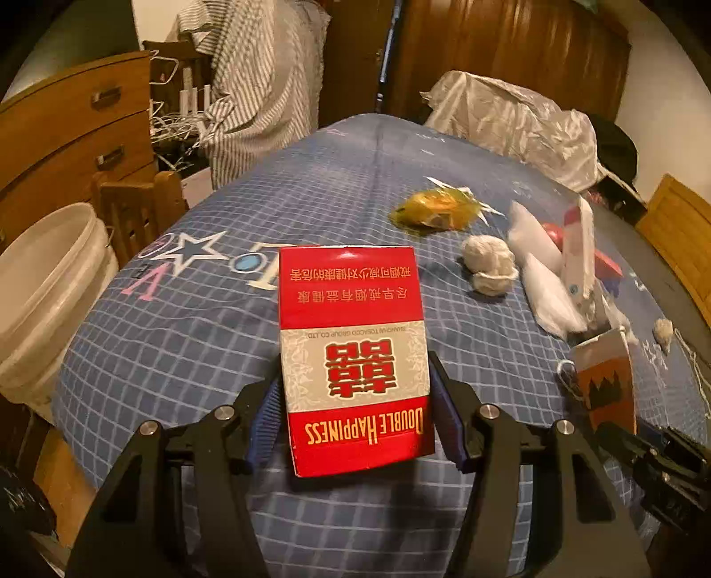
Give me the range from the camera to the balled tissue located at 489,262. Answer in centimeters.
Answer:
The depth is 22.0 centimeters.
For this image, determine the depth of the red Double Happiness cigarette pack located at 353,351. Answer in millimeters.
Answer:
It's about 96 millimeters away.
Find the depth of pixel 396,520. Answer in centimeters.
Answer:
It's roughly 9.0 centimeters from the lens.
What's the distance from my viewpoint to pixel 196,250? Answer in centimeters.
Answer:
Pixel 196,250 sits about 19.5 centimeters away.
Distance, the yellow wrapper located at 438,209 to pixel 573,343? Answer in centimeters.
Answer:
~20.1 centimeters
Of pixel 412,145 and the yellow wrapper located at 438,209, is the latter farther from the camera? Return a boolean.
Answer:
false
